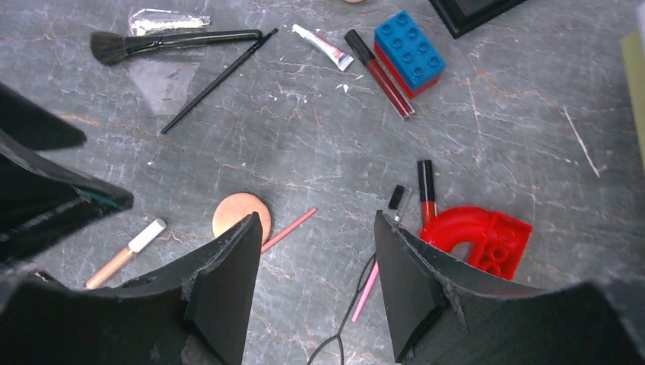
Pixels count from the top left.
After rotating the image 180 degrees, does the concealer tube at (x=153, y=230) appear to the left of the dark red lip tube at (x=399, y=102)?
=> No.
Suppose a toss meant for the dark red lip tube at (x=399, y=102) hit the concealer tube at (x=153, y=230) instead. Did it go wide to the right or left of the target, as seen by the camera?
=> Left.
